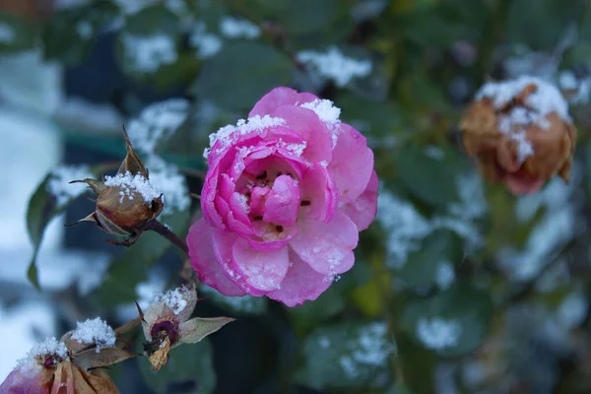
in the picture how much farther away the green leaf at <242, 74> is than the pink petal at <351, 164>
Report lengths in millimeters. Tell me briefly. Something like 93 mm.
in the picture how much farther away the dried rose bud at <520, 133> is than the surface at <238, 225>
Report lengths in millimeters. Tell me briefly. Something like 61 mm.
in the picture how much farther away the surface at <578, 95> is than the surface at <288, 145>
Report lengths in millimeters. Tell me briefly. Something like 95 mm.
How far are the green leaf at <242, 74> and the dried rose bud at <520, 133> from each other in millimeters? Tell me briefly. Roughly 113 mm in a straight line.
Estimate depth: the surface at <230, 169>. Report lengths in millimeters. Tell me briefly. Around 264 mm.
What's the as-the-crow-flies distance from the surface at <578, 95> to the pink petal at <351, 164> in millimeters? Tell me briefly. roughly 134 mm
